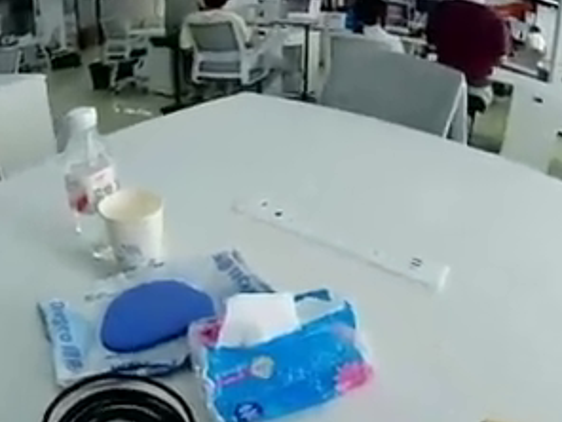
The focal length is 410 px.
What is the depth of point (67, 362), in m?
0.328
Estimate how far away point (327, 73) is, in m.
1.204
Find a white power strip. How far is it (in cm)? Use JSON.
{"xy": [411, 267], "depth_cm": 45.9}
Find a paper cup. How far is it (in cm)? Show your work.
Position in the image: (131, 223)
Edge pixels: (107, 234), (162, 219)
Size in pixels = sqrt((162 - 107)^2 + (234 - 219)^2) = 57 px
Real size: about 6.0 cm
Depth = focal length * real size / size in pixels = 410 * 6.0 / 57 = 43.2 cm
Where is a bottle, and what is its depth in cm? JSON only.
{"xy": [90, 175], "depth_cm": 42.2}
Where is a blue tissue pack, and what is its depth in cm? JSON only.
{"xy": [266, 381], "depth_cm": 29.9}
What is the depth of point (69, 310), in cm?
38.0
